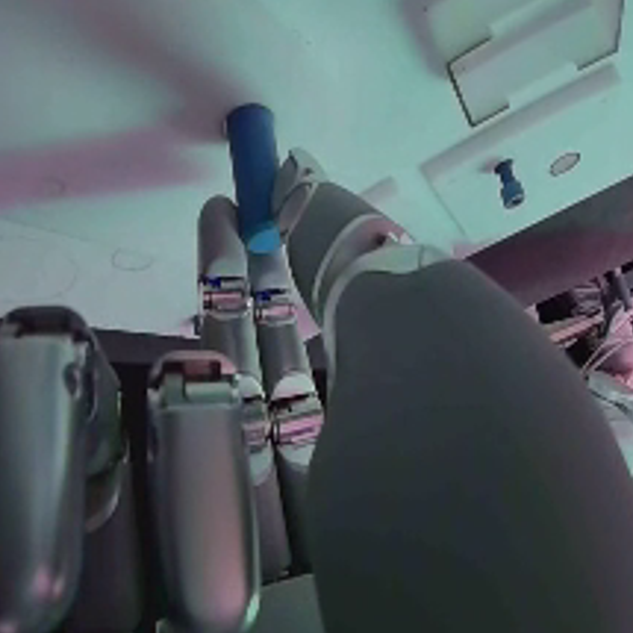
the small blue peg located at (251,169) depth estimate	0.127 metres
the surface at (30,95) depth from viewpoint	0.101 metres
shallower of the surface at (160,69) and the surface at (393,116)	the surface at (160,69)
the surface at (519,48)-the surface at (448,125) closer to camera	the surface at (519,48)
